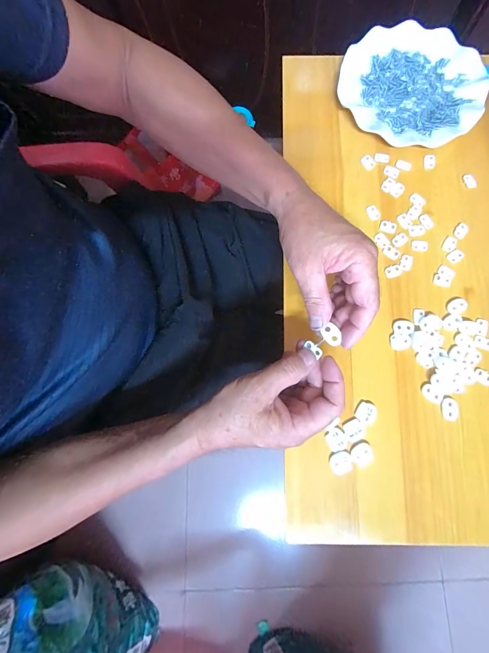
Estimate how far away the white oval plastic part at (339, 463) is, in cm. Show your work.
Opposite edges: (337, 451), (344, 474)
Actual size ~ 2.5 cm
Size in pixels = sqrt((344 - 337)**2 + (474 - 451)**2) = 24 px
Focal length ~ 310 px
Depth = focal length * actual size / size in pixels = 310 * 2.5 / 24 = 32.3 cm
